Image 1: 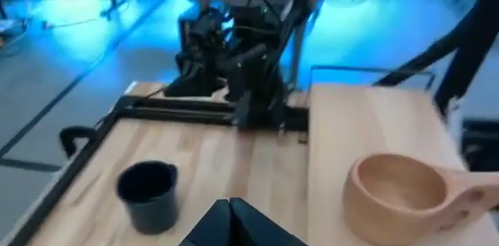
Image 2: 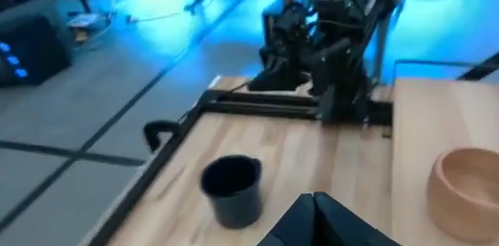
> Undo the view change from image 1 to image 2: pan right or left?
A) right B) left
A
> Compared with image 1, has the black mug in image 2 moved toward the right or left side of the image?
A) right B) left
A
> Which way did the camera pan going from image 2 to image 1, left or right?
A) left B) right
B
